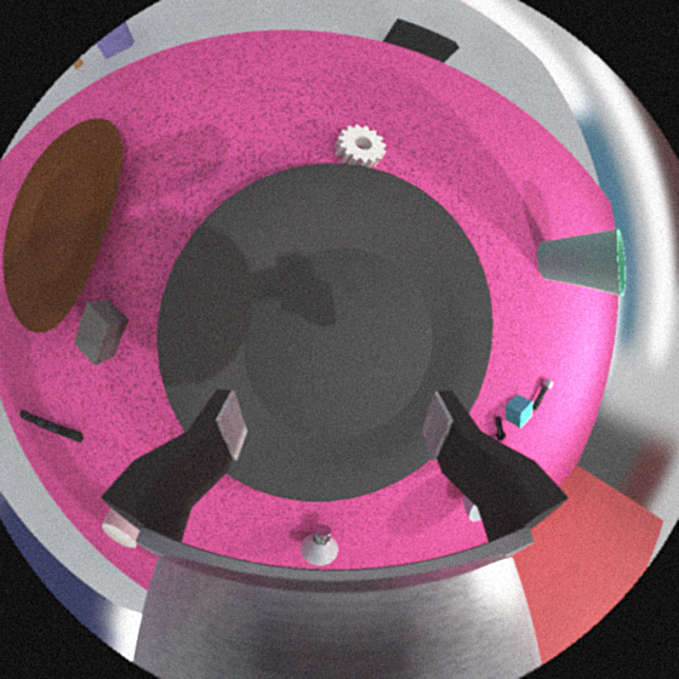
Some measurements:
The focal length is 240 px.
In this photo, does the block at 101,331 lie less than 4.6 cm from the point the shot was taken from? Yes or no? No.
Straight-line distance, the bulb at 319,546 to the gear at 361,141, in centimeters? 34.1
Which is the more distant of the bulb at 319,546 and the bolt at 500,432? bolt
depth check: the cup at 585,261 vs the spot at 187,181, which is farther cup at 585,261
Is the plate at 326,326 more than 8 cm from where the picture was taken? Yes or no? Yes.
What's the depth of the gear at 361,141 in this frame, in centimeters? 12.8
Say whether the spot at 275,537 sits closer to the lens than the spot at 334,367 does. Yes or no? No.
